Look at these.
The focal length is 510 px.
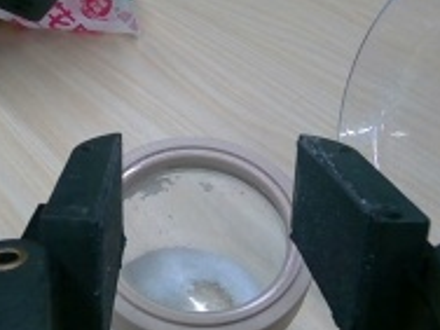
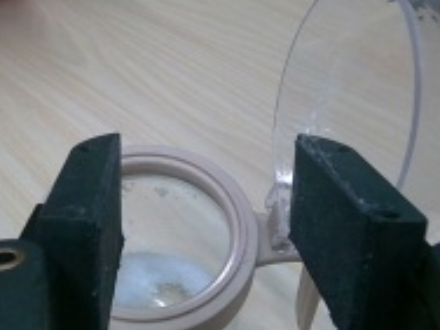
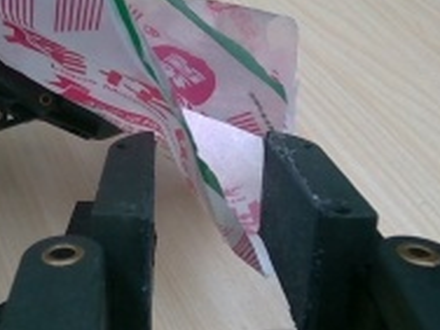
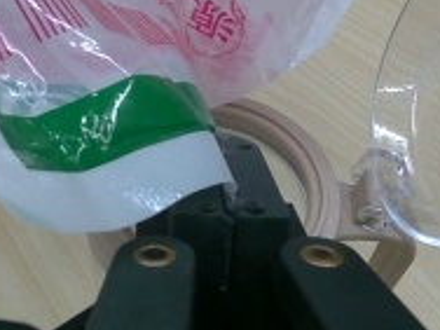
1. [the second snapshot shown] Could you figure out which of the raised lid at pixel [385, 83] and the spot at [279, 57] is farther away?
the spot at [279, 57]
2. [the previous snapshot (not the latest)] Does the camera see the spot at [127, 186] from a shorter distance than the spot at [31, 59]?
yep
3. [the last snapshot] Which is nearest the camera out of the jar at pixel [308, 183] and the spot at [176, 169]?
the spot at [176, 169]
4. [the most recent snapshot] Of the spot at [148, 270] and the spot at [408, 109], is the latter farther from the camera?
yep
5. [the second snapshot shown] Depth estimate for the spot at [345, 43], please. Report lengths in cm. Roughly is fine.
approx. 16 centimetres
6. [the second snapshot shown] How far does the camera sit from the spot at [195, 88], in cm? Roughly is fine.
approx. 37 centimetres
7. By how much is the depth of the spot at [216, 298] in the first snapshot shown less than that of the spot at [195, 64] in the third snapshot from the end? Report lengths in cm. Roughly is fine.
21 centimetres
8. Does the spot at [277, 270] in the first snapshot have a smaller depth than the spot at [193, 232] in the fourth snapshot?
nope
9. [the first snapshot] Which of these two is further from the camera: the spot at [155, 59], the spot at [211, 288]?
the spot at [155, 59]
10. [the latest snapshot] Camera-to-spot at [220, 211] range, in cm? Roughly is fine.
approx. 8 centimetres
